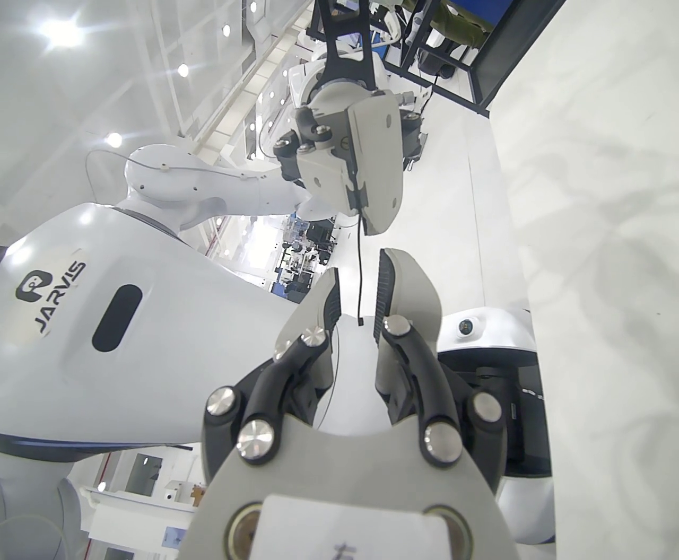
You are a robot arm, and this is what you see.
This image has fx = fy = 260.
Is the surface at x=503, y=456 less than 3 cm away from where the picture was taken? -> nope
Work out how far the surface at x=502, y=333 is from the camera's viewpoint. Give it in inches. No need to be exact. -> 26 in
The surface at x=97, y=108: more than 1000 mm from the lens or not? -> yep
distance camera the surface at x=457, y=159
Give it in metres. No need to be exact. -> 1.80 m
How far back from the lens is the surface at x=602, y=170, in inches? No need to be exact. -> 9 in
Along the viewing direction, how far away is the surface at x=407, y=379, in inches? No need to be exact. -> 3 in
